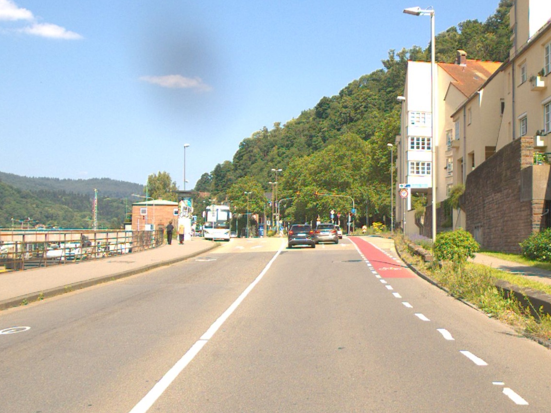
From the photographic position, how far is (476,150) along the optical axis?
51.7 m

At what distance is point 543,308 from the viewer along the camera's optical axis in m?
11.5

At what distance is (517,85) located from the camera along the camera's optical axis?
4162 cm

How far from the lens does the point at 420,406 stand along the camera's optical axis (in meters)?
6.60

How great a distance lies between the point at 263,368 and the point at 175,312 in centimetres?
592

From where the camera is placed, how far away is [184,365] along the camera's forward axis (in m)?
8.67

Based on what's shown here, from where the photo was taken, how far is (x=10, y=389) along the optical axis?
7.67 meters

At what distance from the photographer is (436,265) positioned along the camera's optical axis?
22640 millimetres

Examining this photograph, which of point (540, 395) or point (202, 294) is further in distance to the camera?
point (202, 294)

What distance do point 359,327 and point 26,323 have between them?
5.50 m

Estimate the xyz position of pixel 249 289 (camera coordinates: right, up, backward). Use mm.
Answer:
(-634, -1946, -19235)

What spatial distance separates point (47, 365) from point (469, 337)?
5.79m

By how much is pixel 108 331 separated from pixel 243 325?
80.0 inches

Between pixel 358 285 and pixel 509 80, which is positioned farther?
pixel 509 80

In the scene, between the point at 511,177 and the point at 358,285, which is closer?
the point at 358,285

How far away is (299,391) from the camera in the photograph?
7.30 meters

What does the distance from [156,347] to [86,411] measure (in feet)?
11.1

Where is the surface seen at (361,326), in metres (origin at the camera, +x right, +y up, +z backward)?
(1.32, -1.76, -11.86)

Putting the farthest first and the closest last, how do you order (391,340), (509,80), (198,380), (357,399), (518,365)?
(509,80)
(391,340)
(518,365)
(198,380)
(357,399)

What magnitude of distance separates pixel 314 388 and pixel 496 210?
89.0 feet

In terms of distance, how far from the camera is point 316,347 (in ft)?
32.7

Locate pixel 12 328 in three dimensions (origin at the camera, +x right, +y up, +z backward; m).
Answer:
(-4.13, -1.83, -12.47)

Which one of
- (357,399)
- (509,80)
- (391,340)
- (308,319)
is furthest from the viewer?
(509,80)
